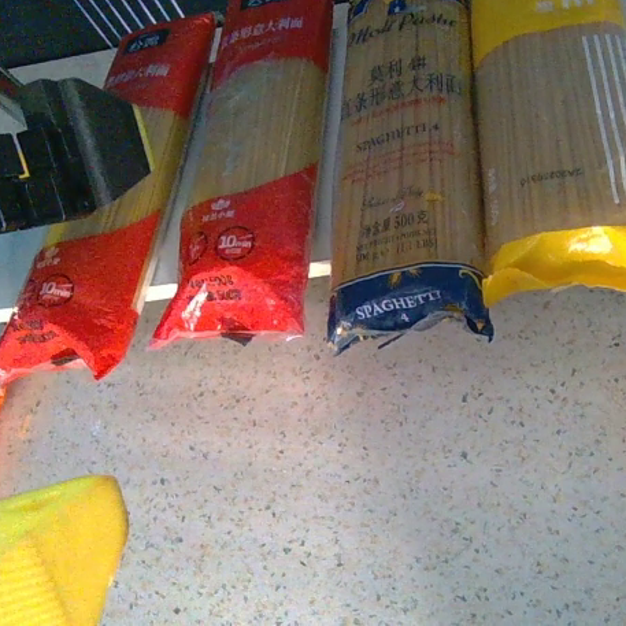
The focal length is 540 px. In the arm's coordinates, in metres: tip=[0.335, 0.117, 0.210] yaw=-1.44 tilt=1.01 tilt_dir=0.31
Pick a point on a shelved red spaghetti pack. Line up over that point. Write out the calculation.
Shelved red spaghetti pack: at (244, 256)
Where the gripper would land: (502, 571)
Gap right in the image: about -0.100 m
Gap up in the image: about 0.137 m
Image right, in the arm's axes = (cos(yaw), sin(yaw)) = (cos(-1.44), sin(-1.44)) = (0.130, -0.991)
Image up, in the arm's axes = (-sin(yaw), cos(yaw)) = (0.991, 0.130)
Move = gap right * image right + gap up * image up = -0.100 * (0.130, -0.991) + 0.137 * (0.991, 0.130) = (0.123, 0.117) m
Target = tip + move = (0.335, 0.117) + (0.123, 0.117) = (0.458, 0.234) m
Length of the move = sqrt(0.123^2 + 0.117^2) = 0.170 m
Lined up already (within 0.02 m)? 0.170 >= 0.02, so no
